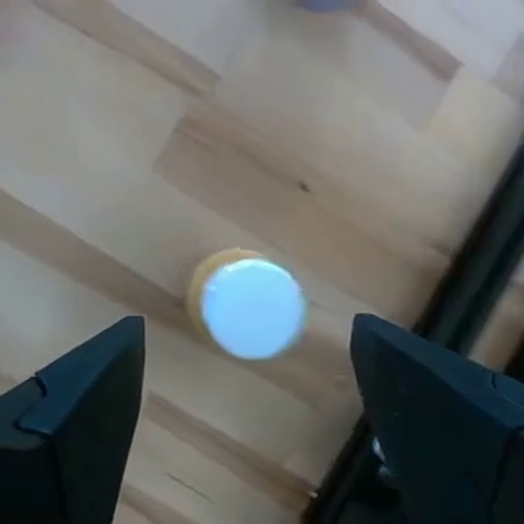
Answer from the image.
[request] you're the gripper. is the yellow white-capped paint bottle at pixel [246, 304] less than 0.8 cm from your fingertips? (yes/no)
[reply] no
